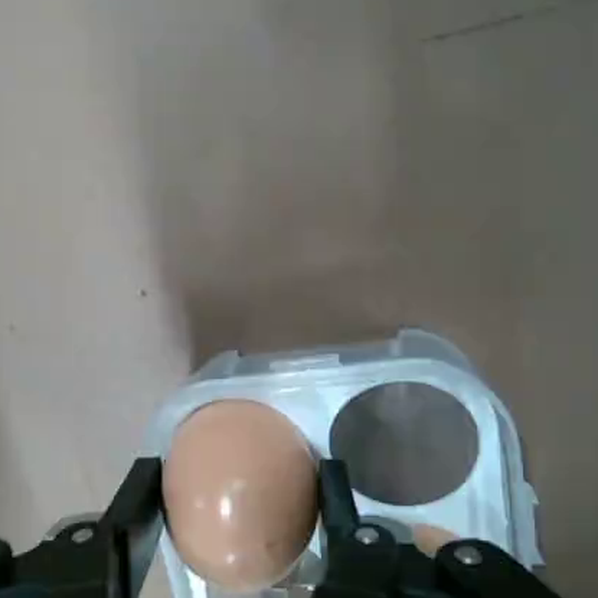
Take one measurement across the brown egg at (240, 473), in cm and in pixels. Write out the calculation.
True span ≈ 4.6 cm
Opposite edges: (240, 399), (240, 591)
Apparent span = 591 - 399 = 192 px
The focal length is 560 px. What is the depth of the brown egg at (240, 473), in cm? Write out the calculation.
Distance = focal length * true span / apparent span = 560 * 4.6 / 192 = 13.4 cm
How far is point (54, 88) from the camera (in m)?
0.172
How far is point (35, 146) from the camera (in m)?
0.178
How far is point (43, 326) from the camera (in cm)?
19.4
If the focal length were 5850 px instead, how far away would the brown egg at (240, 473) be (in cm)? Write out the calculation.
Distance = focal length * true span / apparent span = 5850 * 4.6 / 192 = 140.2 cm
